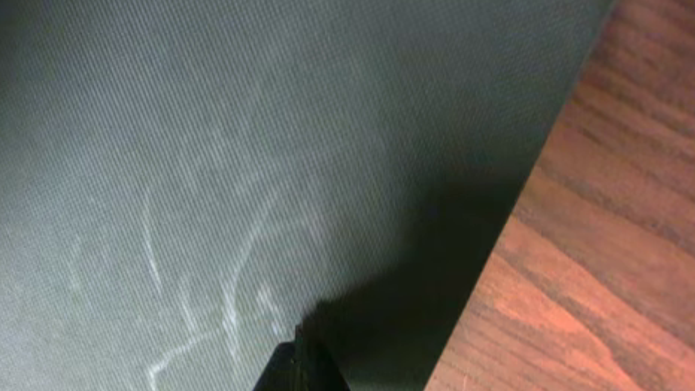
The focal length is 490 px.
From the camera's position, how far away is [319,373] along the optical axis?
3.07 inches

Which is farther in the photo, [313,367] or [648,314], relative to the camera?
[648,314]

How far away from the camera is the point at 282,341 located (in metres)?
0.10

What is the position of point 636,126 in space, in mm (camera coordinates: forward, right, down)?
(169, 94, -23)

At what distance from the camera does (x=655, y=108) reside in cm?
16.8

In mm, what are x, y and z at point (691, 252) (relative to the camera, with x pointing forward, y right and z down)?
(172, 114, 19)

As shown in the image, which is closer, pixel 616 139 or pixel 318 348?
pixel 318 348

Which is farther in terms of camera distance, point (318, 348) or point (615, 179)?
point (615, 179)

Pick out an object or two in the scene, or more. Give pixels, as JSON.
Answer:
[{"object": "scuffed lid", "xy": [124, 132]}]

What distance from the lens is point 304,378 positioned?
0.08 metres

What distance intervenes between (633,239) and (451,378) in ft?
0.26

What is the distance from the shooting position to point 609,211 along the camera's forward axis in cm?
17.3

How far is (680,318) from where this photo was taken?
0.17 metres

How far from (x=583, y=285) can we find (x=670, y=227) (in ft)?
0.11

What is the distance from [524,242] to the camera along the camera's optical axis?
0.578 ft

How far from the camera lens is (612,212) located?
0.17 metres

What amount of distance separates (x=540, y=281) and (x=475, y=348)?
0.03 m
